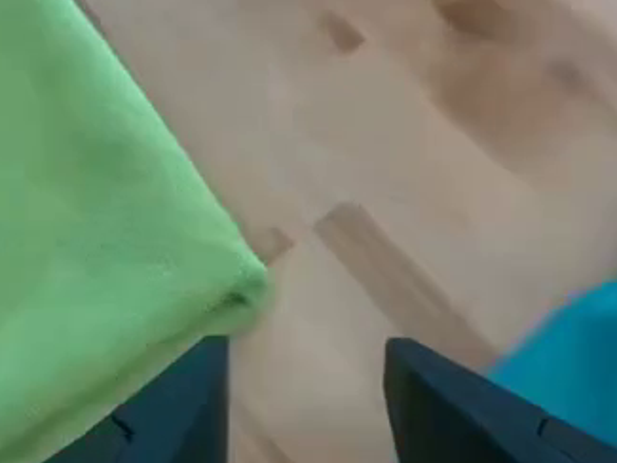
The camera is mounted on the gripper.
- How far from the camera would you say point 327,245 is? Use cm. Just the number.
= 22
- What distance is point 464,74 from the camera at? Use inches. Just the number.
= 9
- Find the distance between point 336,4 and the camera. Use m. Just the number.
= 0.25
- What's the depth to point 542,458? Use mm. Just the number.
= 67
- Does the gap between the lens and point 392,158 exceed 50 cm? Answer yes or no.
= no
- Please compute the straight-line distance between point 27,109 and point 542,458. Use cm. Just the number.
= 23
